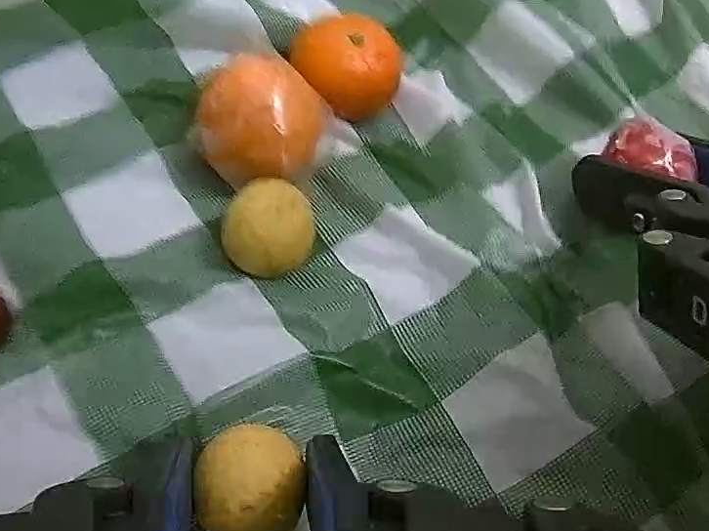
### With the gripper fingers opening to 1 cm, is the yellow fruit at pixel 266,229 too wide to fit between them?
A. Yes B. No
A

### So if the round orange fruit at pixel 348,54 were to go to where the yellow fruit at pixel 266,229 is, what's that move in the camera's left/right, up/down and forward/back?
A. 2.6 cm right, 5.7 cm up and 2.6 cm back B. 2.6 cm left, 5.7 cm up and 2.6 cm back C. 2.6 cm left, 5.7 cm down and 2.6 cm back D. 2.6 cm right, 5.7 cm down and 2.6 cm back
C

